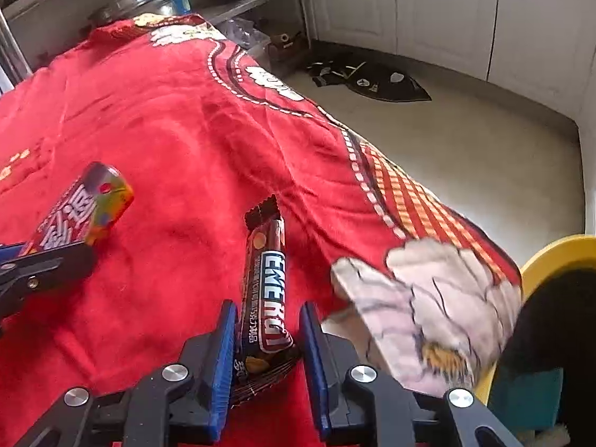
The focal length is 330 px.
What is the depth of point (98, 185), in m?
0.15
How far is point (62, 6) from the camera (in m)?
0.79
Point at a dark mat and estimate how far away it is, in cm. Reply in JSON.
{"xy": [372, 82], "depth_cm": 121.4}
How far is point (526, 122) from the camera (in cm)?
94.2
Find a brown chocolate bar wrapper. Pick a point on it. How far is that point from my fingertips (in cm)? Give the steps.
Where the fingertips would meet: at (271, 321), depth ~ 12.9 cm
Brown chocolate bar wrapper: at (266, 254), depth ~ 11.9 cm
Ahead = object depth - fingertip depth = 11.9 - 12.9 = -1.0 cm
Right of the fingertips ~ -0.2 cm
Down from the fingertips ~ -2.8 cm
Total distance = sqrt(ahead**2 + right**2 + down**2) = sqrt((-1.0)**2 + (-0.2)**2 + (-2.8)**2) = 3.0 cm
